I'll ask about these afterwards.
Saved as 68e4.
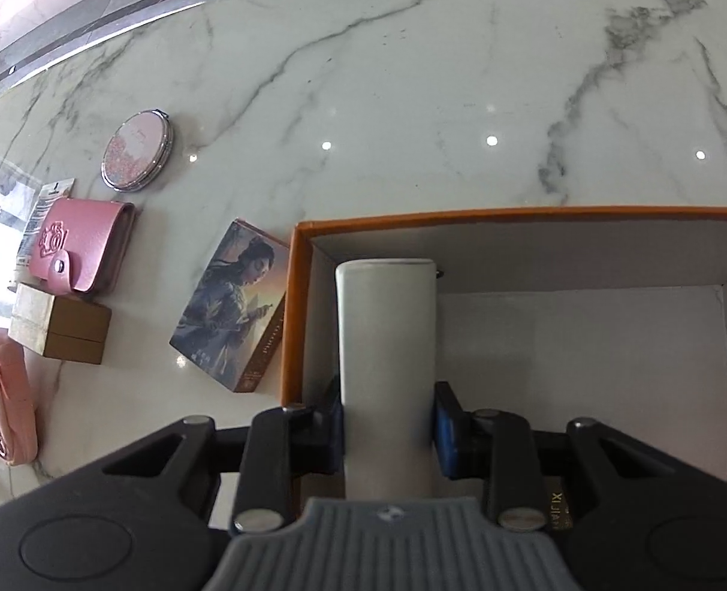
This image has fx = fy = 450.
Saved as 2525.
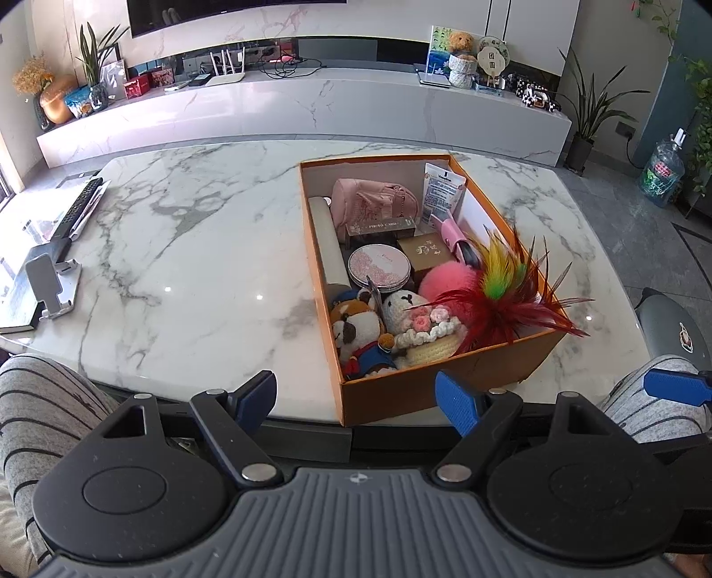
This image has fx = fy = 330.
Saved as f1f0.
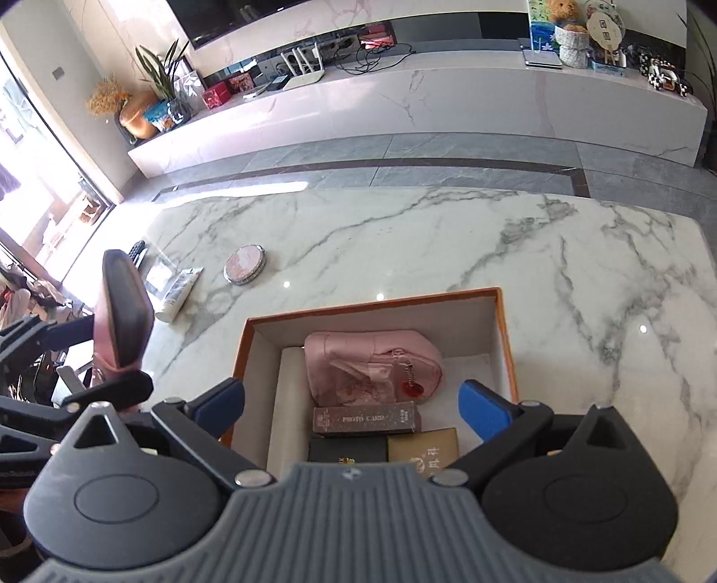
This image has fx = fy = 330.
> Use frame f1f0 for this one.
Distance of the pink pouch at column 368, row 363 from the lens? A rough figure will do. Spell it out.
eleven inches
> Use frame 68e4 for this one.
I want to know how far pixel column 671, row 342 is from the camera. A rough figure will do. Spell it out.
eight inches
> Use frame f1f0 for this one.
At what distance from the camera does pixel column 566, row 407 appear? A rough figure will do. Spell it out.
eleven inches
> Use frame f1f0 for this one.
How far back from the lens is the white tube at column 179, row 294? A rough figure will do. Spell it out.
nineteen inches
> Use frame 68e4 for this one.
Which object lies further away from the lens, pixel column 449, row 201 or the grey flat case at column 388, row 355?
pixel column 449, row 201
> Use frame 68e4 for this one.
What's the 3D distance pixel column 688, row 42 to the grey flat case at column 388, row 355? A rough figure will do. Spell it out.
twelve inches
